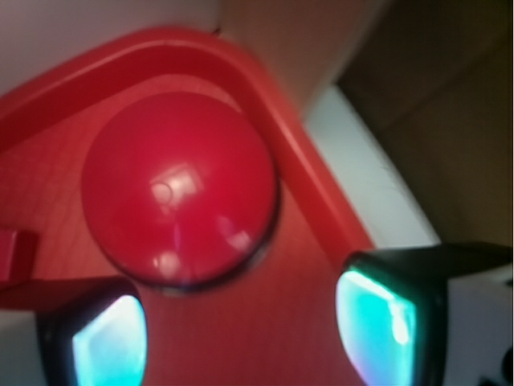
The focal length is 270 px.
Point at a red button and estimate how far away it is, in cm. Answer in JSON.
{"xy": [181, 182], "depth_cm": 9.2}
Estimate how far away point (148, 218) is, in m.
0.089
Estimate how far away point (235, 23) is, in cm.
12.9
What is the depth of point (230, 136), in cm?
10.2
